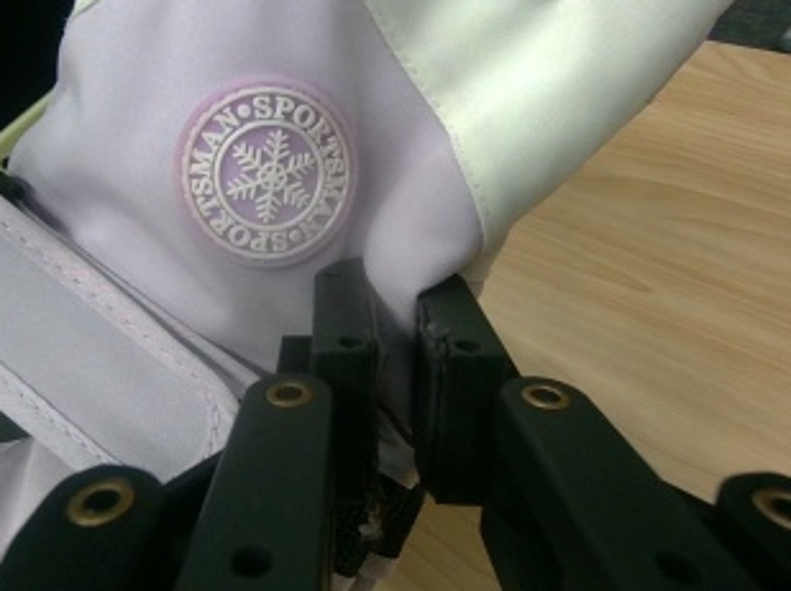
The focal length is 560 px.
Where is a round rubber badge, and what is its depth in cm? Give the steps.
Position in the image: (264, 172)
Edges: (267, 85), (267, 259)
Size in pixels = 259 − 85 = 174 px
Physical size ≈ 2.5 cm
Depth = focal length × physical size ÷ size in pixels = 560 × 2.5 ÷ 174 = 8.0 cm
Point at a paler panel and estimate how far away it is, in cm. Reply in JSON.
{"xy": [533, 95], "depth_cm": 8.1}
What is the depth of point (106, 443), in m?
0.079
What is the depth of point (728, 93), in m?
0.324
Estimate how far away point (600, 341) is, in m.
0.263
